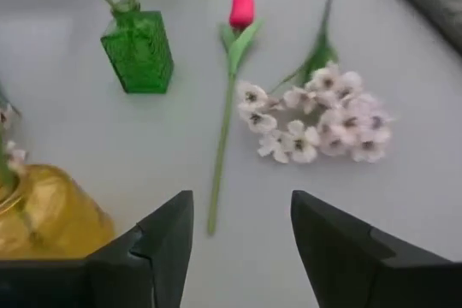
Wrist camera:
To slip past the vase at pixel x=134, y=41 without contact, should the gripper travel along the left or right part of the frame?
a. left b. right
b
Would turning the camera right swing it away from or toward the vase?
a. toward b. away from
b
